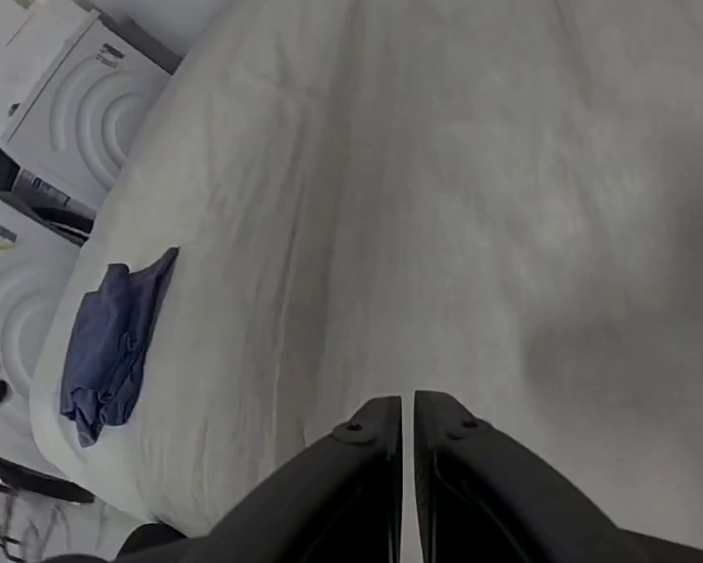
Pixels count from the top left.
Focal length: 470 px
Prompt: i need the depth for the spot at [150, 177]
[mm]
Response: 791 mm

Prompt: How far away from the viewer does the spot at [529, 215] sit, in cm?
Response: 21.5 cm

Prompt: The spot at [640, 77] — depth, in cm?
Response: 18.9 cm

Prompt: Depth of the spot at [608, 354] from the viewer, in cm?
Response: 16.7 cm

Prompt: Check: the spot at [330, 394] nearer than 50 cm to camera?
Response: yep

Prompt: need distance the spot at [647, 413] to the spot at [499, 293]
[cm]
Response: 8.8 cm

